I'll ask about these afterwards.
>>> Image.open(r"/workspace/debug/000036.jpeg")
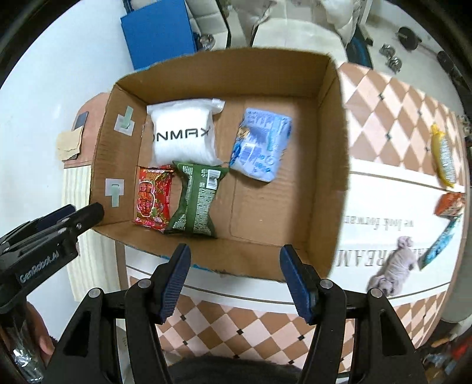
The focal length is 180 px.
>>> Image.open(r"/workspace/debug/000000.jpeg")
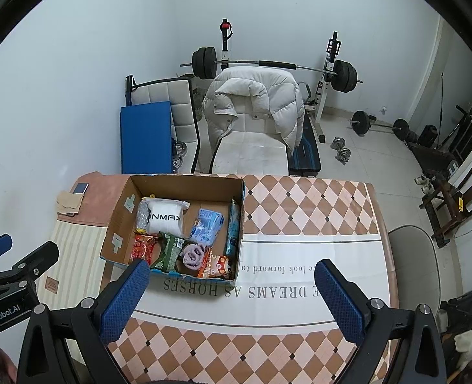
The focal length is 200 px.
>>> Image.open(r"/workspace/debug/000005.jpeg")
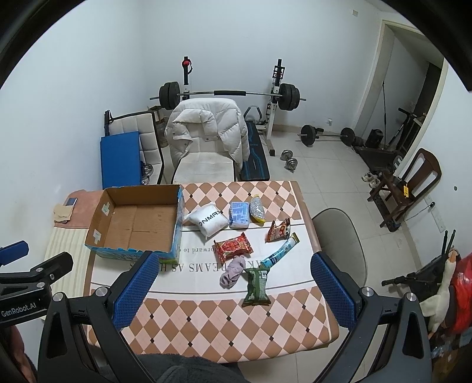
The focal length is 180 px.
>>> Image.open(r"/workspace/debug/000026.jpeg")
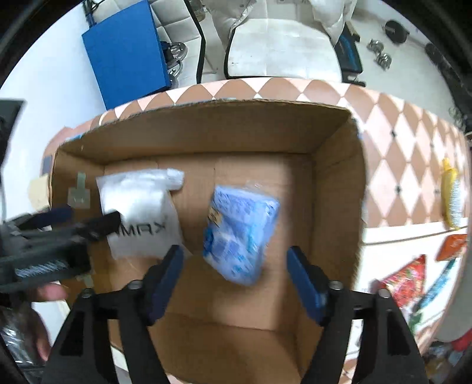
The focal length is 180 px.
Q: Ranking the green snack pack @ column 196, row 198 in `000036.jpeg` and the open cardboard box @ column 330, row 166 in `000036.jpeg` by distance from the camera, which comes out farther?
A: the green snack pack
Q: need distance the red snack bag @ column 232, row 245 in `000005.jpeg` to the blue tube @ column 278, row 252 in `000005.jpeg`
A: ~154 millimetres
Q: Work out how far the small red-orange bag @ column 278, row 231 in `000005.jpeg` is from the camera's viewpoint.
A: ~607 millimetres
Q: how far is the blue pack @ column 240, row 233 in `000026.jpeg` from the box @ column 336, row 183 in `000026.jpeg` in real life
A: ~101 millimetres
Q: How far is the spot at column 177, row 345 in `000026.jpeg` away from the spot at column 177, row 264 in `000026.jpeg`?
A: ~165 millimetres
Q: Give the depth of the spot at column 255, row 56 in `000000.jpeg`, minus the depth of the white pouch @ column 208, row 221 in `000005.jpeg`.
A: 1104 millimetres
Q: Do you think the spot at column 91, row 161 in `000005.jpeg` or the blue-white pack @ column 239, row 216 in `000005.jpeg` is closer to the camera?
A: the blue-white pack @ column 239, row 216 in `000005.jpeg`
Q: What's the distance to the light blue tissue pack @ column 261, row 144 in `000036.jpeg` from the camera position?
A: ~233 millimetres
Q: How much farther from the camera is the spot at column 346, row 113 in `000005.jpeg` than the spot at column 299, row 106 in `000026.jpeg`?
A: 2117 millimetres
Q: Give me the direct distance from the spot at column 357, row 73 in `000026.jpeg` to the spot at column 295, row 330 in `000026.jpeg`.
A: ~1341 millimetres
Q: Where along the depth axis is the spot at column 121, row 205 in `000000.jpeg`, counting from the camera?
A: ~492 millimetres
